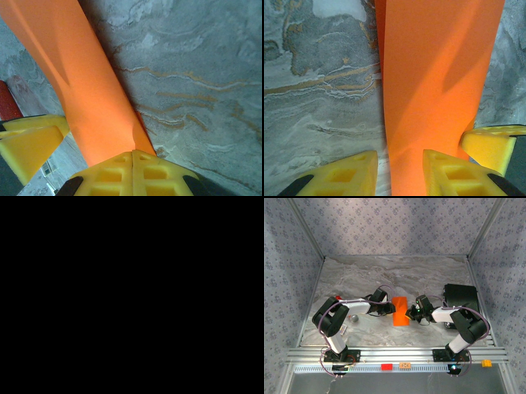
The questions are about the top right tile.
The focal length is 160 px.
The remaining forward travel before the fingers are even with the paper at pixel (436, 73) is 3.0 centimeters.
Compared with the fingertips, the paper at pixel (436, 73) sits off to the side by 2.3 centimeters to the right.
